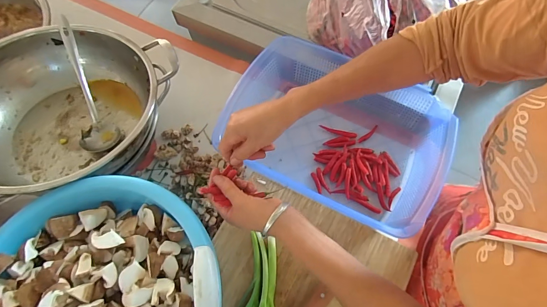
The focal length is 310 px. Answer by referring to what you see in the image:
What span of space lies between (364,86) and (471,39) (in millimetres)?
122

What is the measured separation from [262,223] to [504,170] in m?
0.267

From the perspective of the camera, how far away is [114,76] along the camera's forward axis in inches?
25.25

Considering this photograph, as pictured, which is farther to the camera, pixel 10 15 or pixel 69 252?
pixel 10 15

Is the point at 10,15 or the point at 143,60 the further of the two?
the point at 10,15

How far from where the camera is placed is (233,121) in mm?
423

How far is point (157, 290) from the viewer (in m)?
0.398

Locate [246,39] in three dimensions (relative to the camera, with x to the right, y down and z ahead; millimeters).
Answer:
(-57, -243, 671)

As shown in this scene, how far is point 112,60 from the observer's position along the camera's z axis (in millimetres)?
618

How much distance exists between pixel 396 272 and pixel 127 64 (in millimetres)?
627

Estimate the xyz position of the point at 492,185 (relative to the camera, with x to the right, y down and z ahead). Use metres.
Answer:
(0.197, 0.029, 0.273)

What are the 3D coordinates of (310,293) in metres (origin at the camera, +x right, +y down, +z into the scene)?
(0.061, 0.231, 0.505)

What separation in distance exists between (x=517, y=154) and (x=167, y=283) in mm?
410

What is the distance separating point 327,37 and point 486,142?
397mm

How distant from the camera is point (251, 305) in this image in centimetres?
50.2

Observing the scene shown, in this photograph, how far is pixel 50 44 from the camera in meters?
0.598

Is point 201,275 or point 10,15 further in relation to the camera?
point 10,15

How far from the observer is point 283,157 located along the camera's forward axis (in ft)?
2.067

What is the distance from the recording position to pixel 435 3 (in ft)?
1.743

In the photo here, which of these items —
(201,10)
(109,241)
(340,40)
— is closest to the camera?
(109,241)

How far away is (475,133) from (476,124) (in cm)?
3.5

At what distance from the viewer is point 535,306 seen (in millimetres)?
187

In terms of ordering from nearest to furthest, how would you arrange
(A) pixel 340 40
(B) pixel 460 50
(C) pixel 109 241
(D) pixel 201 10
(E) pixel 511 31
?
(E) pixel 511 31 → (B) pixel 460 50 → (C) pixel 109 241 → (A) pixel 340 40 → (D) pixel 201 10
